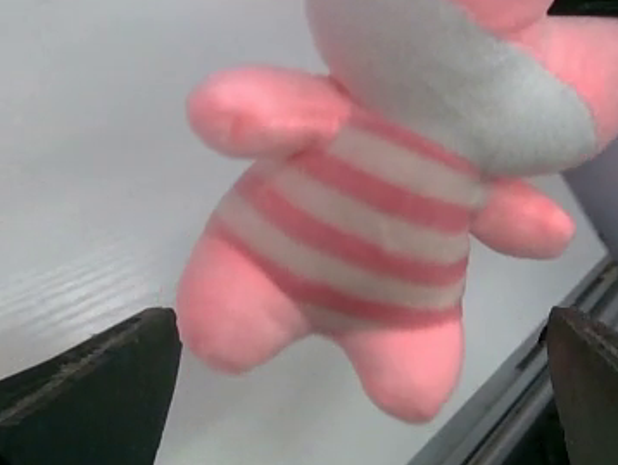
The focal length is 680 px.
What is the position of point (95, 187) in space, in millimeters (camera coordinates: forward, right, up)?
(377, -113, 24)

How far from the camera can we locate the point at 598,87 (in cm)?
18.9

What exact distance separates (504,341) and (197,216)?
0.873ft

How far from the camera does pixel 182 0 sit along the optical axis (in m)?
0.471

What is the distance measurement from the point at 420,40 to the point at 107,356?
108 mm

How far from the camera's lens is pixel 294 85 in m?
0.184

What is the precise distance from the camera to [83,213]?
367mm

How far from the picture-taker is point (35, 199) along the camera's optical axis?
1.169ft

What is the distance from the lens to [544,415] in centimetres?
49.8

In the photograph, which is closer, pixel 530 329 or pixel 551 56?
pixel 551 56

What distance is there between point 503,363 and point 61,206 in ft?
1.097

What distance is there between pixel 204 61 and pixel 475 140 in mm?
310

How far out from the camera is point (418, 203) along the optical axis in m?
0.189

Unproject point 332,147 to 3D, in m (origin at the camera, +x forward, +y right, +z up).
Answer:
(0.188, 0.007, 0.023)

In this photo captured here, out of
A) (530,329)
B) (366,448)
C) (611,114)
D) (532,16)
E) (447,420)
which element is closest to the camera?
(532,16)

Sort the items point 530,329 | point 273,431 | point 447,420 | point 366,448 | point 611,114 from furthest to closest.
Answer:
point 530,329 > point 447,420 > point 366,448 > point 273,431 > point 611,114

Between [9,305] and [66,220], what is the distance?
0.054 meters

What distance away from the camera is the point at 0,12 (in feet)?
1.277

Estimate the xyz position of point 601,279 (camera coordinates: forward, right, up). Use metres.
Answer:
(0.659, 0.298, -0.047)

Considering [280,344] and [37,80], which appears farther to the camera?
[37,80]

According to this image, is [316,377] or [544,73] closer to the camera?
[544,73]

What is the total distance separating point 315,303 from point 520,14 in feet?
0.324

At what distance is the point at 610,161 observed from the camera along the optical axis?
686mm
